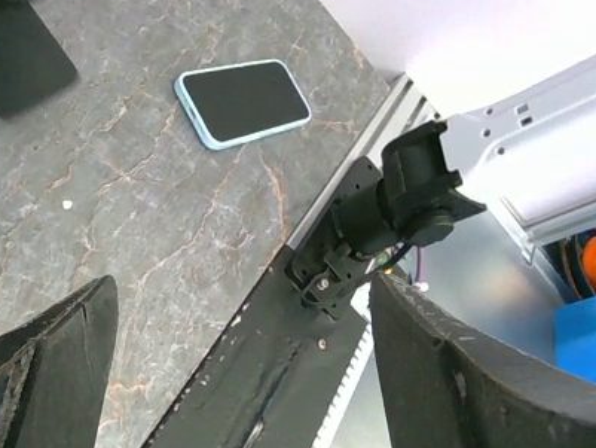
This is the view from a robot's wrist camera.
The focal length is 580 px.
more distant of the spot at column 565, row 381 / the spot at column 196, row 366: The spot at column 196, row 366
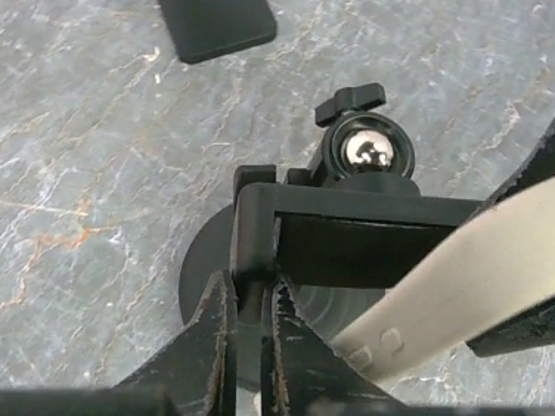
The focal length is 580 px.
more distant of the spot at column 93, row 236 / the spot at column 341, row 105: The spot at column 93, row 236
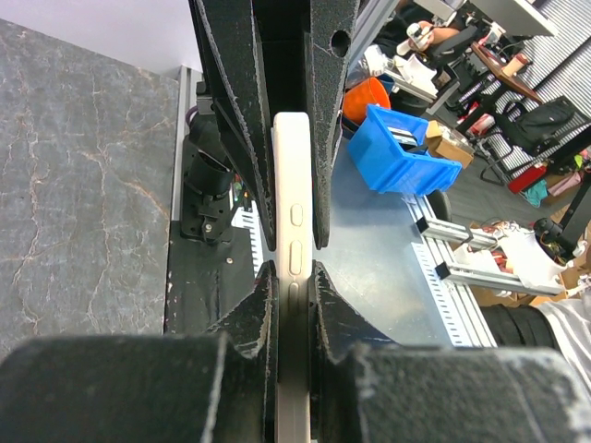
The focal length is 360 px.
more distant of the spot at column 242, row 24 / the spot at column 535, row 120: The spot at column 535, row 120
